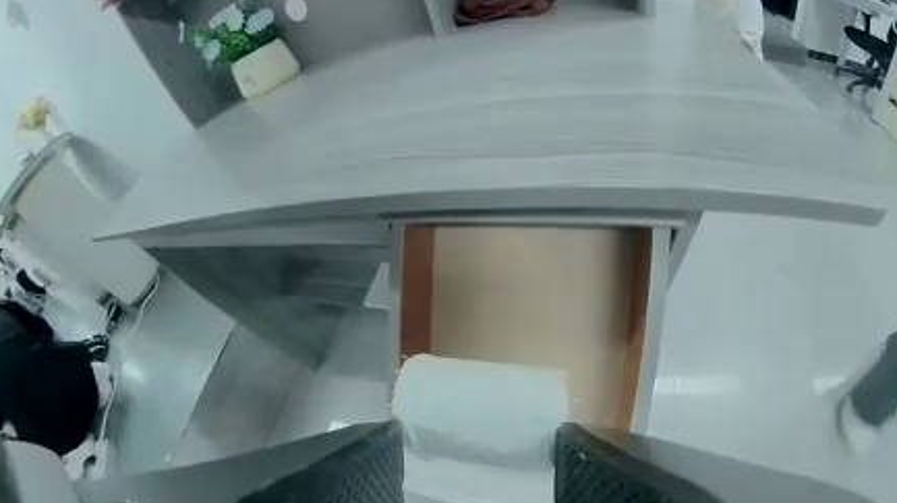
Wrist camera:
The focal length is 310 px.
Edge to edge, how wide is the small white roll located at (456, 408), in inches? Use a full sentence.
The estimated width of the small white roll located at (456, 408) is 1.1 in.
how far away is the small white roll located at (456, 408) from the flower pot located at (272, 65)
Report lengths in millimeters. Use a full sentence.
The real-world distance between the flower pot located at (272, 65) and the small white roll located at (456, 408) is approximately 650 mm.
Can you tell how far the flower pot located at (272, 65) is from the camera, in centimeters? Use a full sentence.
Measured from the camera, the flower pot located at (272, 65) is 42.5 cm away.
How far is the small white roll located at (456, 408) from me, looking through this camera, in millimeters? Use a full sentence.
Looking through the camera, the small white roll located at (456, 408) is about 81 mm away.
